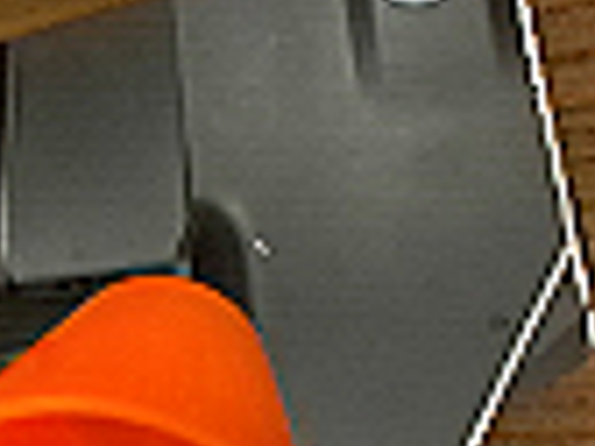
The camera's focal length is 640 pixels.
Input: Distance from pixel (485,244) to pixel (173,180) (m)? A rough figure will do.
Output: A string stretched from pixel (173,180) to pixel (485,244) would measure 0.23 m.
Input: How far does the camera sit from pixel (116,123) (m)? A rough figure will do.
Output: The depth of pixel (116,123) is 0.52 m.
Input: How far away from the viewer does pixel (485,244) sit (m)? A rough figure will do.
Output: The estimated depth of pixel (485,244) from the camera is 0.40 m.
